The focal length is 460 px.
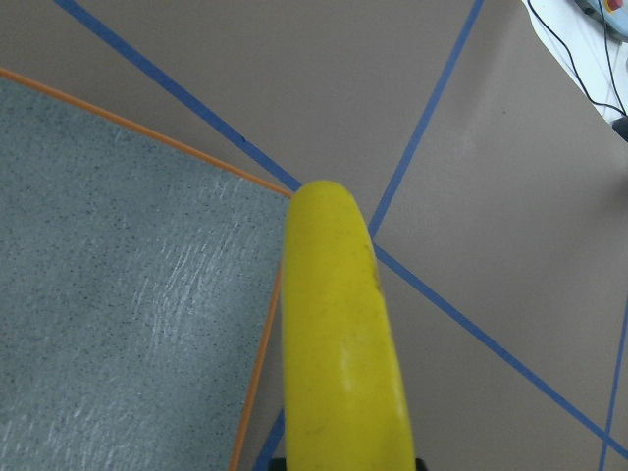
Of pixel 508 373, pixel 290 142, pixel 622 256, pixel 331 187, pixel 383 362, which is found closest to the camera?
pixel 383 362

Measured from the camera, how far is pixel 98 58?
0.31m

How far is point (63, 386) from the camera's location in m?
0.24

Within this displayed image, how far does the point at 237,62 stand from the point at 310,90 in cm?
6.6

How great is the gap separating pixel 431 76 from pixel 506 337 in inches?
11.13

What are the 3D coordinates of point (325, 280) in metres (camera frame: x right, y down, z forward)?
(0.004, 0.014, 0.149)

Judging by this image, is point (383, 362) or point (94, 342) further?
point (94, 342)

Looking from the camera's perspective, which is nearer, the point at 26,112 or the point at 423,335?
the point at 26,112

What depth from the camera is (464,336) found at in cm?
44.3

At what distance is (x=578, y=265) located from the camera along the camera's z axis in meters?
0.56

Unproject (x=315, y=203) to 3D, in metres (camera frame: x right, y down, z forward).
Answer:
(0.001, -0.013, 0.174)

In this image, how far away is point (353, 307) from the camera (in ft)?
0.47

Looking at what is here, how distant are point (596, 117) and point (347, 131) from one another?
0.43 meters

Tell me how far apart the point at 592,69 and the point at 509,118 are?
49.0 cm

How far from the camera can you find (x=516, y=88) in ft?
1.79

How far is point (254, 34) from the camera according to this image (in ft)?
1.22

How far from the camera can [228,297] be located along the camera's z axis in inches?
10.72

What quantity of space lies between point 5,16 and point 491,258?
1.497 feet

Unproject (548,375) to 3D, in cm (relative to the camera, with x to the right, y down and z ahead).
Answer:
(25.6, 15.1, 49.9)

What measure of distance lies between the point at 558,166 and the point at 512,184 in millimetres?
101

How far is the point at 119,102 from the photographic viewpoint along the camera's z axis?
31.0 centimetres

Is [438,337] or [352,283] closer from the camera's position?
[352,283]

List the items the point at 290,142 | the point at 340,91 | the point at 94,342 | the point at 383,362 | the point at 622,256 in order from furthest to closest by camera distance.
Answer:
the point at 622,256 → the point at 340,91 → the point at 290,142 → the point at 94,342 → the point at 383,362
